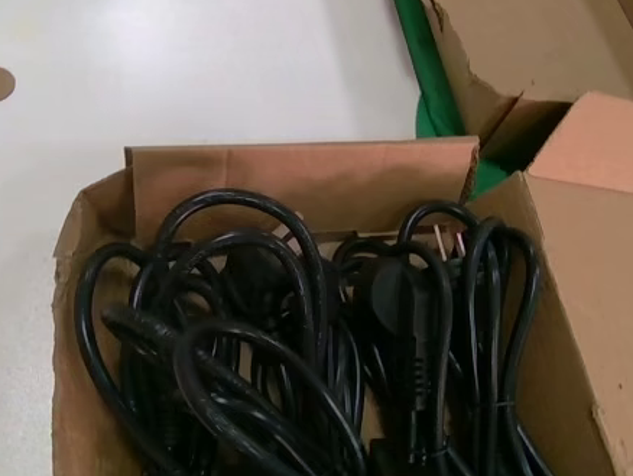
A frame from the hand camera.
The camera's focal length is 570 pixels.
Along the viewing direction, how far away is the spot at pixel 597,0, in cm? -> 45.8 cm
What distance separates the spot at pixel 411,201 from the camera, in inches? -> 12.0 in
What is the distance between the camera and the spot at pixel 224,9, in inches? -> 14.7 in
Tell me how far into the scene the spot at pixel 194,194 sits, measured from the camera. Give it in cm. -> 25.8 cm
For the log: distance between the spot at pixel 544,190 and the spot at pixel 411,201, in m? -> 0.069 m
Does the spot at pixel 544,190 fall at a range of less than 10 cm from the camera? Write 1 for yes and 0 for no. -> 0
